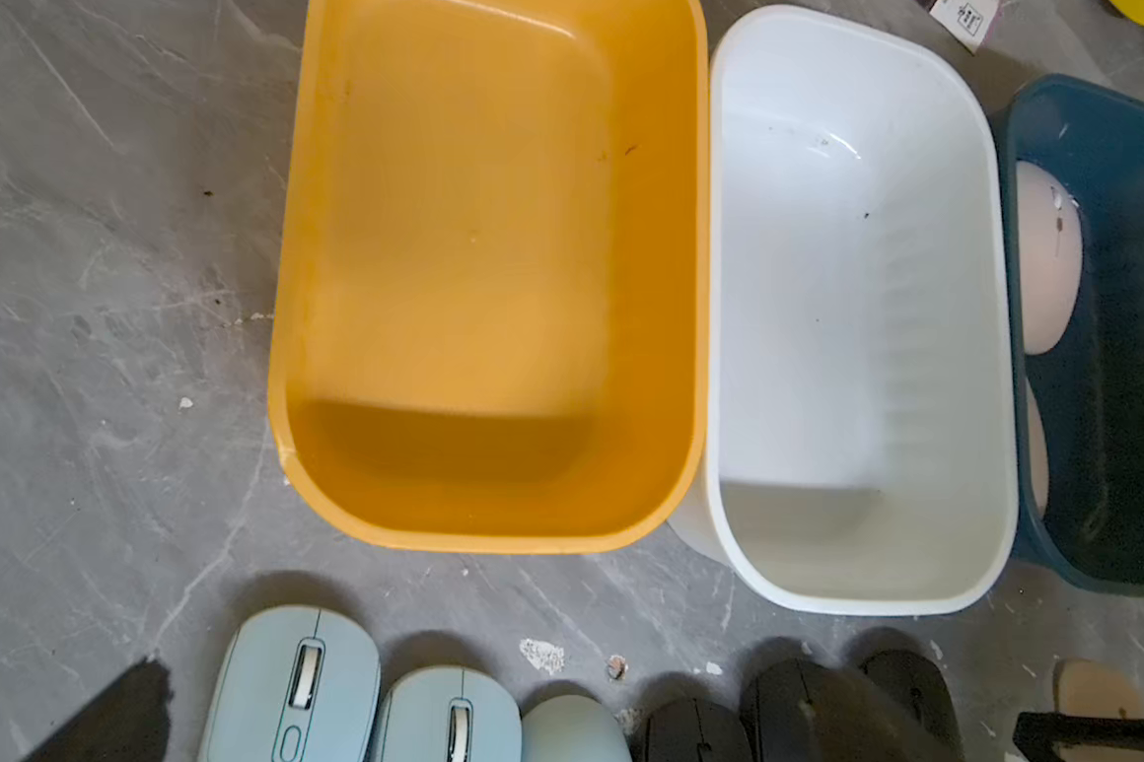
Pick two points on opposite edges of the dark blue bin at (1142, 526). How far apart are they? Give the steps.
Physical span ≈ 24.4 cm
Edges: (1111, 91), (1135, 593)
Apparent span = √((1135 - 1111)² + (593 - 91)²) = 503 px
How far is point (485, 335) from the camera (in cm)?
30.0
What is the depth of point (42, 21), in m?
0.27
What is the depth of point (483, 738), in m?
0.25
